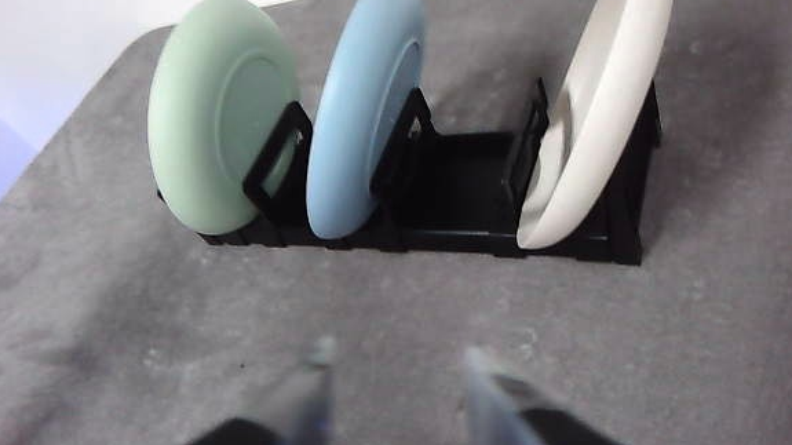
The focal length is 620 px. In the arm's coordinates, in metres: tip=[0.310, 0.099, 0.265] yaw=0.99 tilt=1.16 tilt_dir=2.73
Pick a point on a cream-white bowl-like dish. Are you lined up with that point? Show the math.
Cream-white bowl-like dish: at (601, 98)
Spot straight below the gripper: below the picture
Error right in the picture ≈ 0.070 m
Error up in the picture ≈ 0.176 m
Picture right, in the arm's axes = (cos(yaw), sin(yaw)) = (cos(0.99), sin(0.99)) = (0.549, 0.836)
Picture up, in the arm's axes = (-sin(yaw), cos(yaw)) = (-0.836, 0.549)
Move = error right · picture right + error up · picture up = 0.070 · (0.549, 0.836) + 0.176 · (-0.836, 0.549) = (-0.109, 0.155) m
Goal = tip + move = (0.310, 0.099) + (-0.109, 0.155) = (0.201, 0.254) m
Distance to move = √((-0.109)² + 0.155²) = 0.189 m
Lined up (within 0.02 m)? 0.189 ≥ 0.02, so no
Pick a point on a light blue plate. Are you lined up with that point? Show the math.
Light blue plate: at (361, 102)
Spot straight below the gripper: below the picture
Error right in the picture ≈ -0.058 m
Error up in the picture ≈ 0.245 m
Picture right, in the arm's axes = (cos(yaw), sin(yaw)) = (cos(0.99), sin(0.99)) = (0.549, 0.836)
Picture up, in the arm's axes = (-sin(yaw), cos(yaw)) = (-0.836, 0.549)
Move = error right · picture right + error up · picture up = -0.058 · (0.549, 0.836) + 0.245 · (-0.836, 0.549) = (-0.237, 0.086) m
Goal = tip + move = (0.310, 0.099) + (-0.237, 0.086) = (0.073, 0.185) m
Distance to move = √((-0.237)² + 0.086²) = 0.252 m
Lined up (within 0.02 m)? 0.252 ≥ 0.02, so no
